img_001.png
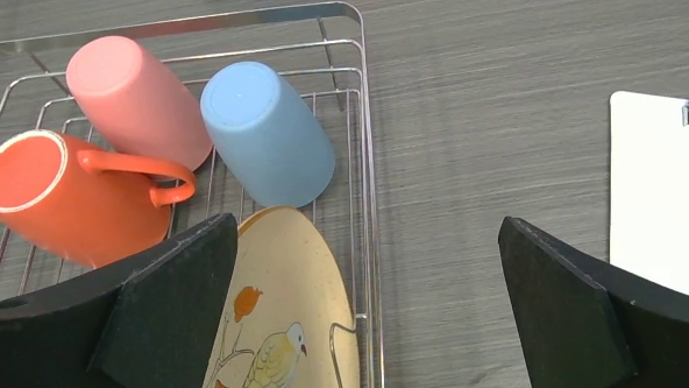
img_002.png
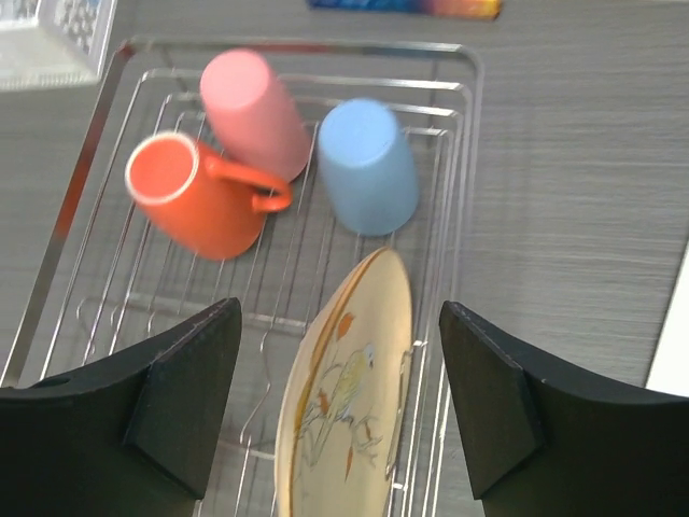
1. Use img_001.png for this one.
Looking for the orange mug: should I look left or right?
left
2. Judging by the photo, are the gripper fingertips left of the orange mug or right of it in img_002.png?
right
